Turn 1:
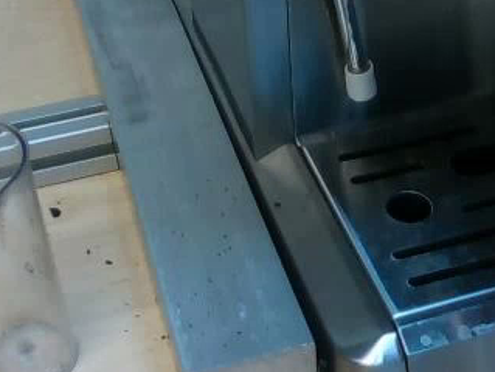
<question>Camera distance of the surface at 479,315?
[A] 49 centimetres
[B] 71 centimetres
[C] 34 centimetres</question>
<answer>C</answer>
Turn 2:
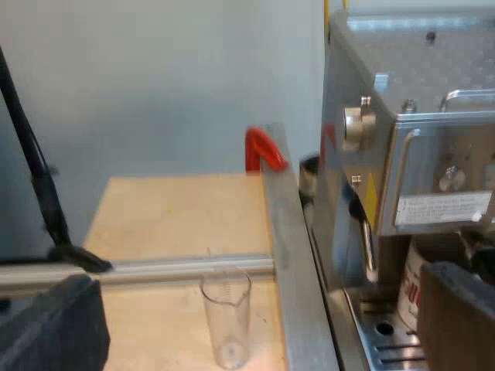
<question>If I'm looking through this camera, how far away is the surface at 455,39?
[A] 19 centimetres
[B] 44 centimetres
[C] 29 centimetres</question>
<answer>B</answer>
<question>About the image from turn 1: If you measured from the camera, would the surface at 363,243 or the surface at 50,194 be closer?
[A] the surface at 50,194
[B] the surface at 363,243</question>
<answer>B</answer>
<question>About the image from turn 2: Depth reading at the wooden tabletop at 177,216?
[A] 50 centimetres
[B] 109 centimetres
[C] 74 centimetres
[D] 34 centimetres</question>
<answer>C</answer>
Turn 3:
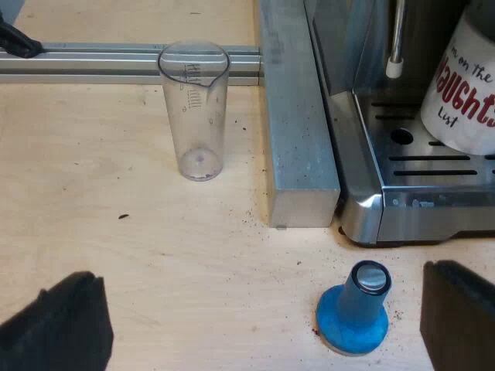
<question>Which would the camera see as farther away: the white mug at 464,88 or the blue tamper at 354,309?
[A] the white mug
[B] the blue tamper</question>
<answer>A</answer>
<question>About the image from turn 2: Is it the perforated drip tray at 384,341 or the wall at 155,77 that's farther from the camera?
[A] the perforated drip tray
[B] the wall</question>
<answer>B</answer>
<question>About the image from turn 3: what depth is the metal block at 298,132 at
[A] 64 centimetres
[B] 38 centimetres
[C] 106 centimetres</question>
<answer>B</answer>
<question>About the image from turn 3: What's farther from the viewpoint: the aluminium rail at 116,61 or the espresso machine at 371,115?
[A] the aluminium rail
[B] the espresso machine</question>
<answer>A</answer>
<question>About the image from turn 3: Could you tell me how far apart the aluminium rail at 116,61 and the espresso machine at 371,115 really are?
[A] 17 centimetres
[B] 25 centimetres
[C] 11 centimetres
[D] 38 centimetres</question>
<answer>B</answer>
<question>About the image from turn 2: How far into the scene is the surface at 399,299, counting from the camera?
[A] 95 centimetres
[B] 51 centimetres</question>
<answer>B</answer>
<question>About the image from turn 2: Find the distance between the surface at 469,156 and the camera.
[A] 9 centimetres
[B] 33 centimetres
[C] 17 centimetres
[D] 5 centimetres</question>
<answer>B</answer>
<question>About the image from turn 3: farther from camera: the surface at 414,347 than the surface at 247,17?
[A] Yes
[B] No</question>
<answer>B</answer>
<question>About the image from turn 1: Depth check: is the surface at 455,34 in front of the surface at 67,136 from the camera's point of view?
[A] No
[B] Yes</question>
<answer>B</answer>
